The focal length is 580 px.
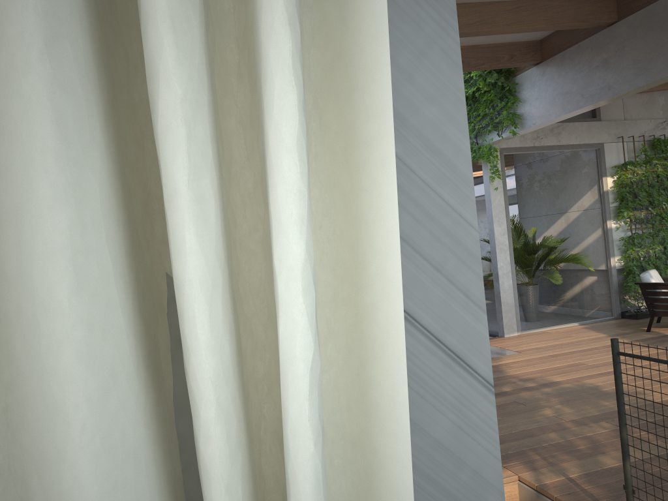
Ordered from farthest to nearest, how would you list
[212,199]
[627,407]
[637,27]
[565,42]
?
[565,42] > [637,27] > [627,407] > [212,199]

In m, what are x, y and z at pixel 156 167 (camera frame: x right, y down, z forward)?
(-0.20, -0.09, 0.66)

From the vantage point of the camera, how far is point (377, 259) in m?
0.62

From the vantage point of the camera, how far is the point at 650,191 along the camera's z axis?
8661 millimetres

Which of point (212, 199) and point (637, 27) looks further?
point (637, 27)

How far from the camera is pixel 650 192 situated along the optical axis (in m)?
8.63

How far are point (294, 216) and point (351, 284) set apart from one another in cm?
14

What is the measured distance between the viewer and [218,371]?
1.77 ft

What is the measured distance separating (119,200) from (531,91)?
721cm

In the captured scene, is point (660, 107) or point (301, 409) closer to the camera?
point (301, 409)

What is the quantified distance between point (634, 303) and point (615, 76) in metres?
4.42

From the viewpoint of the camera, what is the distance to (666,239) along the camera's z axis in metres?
8.78

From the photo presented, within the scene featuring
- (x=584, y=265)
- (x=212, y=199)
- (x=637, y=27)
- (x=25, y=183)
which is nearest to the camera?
(x=25, y=183)

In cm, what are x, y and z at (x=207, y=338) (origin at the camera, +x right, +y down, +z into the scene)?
(-12, 8, 53)

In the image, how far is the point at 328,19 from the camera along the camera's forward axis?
648mm

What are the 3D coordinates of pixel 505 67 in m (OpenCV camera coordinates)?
(2.02, -2.15, 6.80)

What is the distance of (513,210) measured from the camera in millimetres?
8256

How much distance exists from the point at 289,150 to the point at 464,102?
349mm

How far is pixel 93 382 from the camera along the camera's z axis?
0.49 meters

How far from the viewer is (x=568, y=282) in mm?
8496

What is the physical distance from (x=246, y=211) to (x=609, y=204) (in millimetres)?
9118

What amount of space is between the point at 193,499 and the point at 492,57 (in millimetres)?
6750
